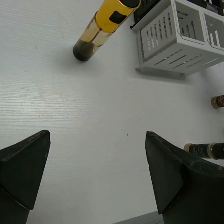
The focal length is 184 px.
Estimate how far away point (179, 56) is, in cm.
39.6
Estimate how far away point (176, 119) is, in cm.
48.7
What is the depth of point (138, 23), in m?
0.443
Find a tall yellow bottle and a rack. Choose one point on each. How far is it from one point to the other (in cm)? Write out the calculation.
Tall yellow bottle: at (104, 25), depth ≈ 27.5 cm
Rack: at (181, 39), depth ≈ 34.4 cm
Difference in the image plane ≈ 14.7 cm
Depth difference = 34.4 − 27.5 = 6.9 cm
Total distance = √(difference in the image plane² + depth difference²) = √(14.7² + 6.9²) = 16.2 cm
